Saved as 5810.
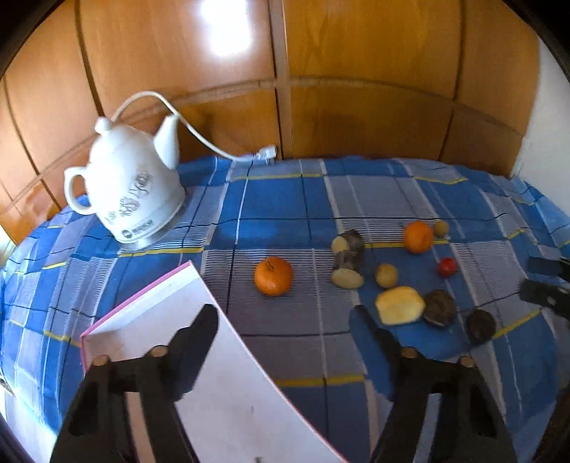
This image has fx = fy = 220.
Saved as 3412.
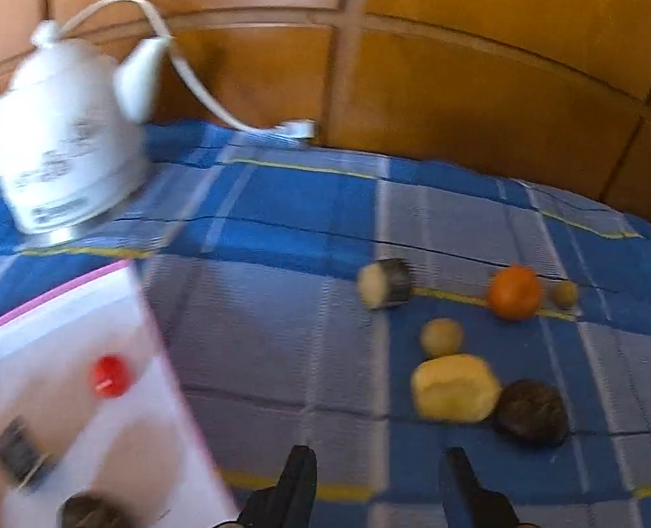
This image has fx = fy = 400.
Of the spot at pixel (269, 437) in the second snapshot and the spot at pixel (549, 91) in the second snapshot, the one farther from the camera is the spot at pixel (549, 91) in the second snapshot.
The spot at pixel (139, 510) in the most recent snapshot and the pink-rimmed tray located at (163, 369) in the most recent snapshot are 2.9 inches apart.
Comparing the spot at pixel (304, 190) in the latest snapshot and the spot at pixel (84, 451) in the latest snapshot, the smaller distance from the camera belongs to the spot at pixel (84, 451) in the latest snapshot.
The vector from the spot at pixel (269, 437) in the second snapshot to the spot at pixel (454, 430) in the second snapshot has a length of 4.2 inches.
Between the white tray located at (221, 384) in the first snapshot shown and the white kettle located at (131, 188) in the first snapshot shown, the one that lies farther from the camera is the white kettle.
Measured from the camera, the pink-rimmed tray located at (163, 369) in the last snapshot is 7.4 inches away.
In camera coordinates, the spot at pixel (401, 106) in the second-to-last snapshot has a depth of 12.8 inches.
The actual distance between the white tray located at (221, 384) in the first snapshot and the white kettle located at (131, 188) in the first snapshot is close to 10.0 inches.
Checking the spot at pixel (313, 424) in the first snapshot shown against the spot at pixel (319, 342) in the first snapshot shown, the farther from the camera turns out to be the spot at pixel (319, 342) in the first snapshot shown.
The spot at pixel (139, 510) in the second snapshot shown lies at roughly 6.1 inches from the camera.
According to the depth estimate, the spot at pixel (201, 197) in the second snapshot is 14.3 inches from the camera.
